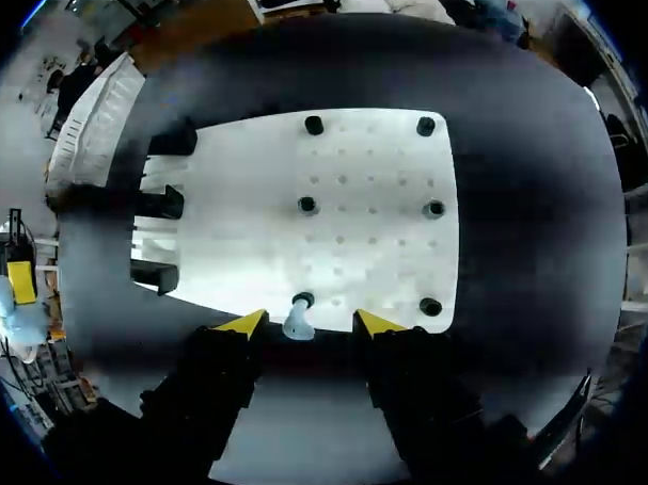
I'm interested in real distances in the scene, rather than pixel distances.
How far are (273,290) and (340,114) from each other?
5.40 inches

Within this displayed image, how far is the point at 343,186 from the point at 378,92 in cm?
9.1

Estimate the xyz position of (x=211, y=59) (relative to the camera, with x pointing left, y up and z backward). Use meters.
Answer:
(0.145, 0.238, -0.194)

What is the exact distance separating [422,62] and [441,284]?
196 millimetres

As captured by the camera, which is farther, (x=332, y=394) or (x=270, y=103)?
(x=270, y=103)

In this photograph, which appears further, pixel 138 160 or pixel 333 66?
pixel 138 160

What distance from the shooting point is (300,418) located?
0.479ft

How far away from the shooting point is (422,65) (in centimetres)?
14.6

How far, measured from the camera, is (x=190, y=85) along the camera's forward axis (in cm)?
19.4

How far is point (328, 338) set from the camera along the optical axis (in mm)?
147

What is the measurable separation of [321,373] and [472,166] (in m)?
0.188

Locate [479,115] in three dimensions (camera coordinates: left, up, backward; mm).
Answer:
(-134, 106, -135)

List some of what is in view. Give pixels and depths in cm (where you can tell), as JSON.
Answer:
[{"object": "small pale earbud", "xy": [299, 324]}, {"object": "board", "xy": [362, 175], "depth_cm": 14.5}]

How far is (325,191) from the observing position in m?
0.148

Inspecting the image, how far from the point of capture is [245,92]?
175mm

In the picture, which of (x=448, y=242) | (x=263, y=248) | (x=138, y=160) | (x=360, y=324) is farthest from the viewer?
(x=138, y=160)

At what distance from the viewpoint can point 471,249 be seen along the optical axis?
13.3 centimetres

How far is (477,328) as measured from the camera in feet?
0.420
